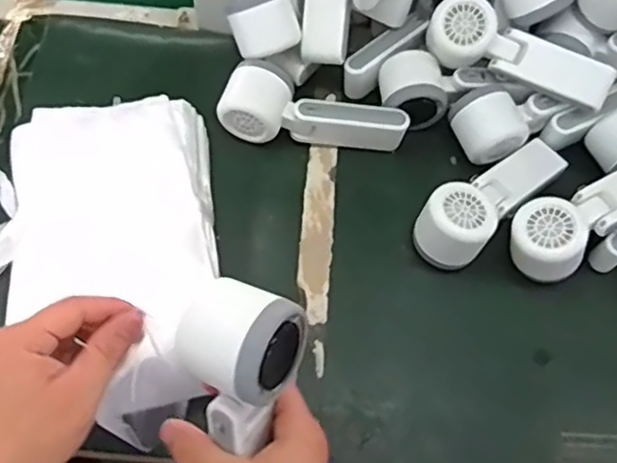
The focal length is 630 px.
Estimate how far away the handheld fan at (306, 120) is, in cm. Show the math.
Opposite edges: (224, 87), (396, 149)
Actual span ≈ 16.8 cm
Span in pixels = sqrt((396 - 224)^2 + (149 - 87)^2) = 183 px
Depth = focal length * actual span / span in pixels = 630 * 16.8 / 183 = 57.8 cm
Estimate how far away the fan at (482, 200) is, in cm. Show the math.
Opposite edges: (422, 257), (540, 140)
Actual span ≈ 14.6 cm
Span in pixels = sqrt((540 - 422)^2 + (257 - 140)^2) = 166 px
Depth = focal length * actual span / span in pixels = 630 * 14.6 / 166 = 55.4 cm
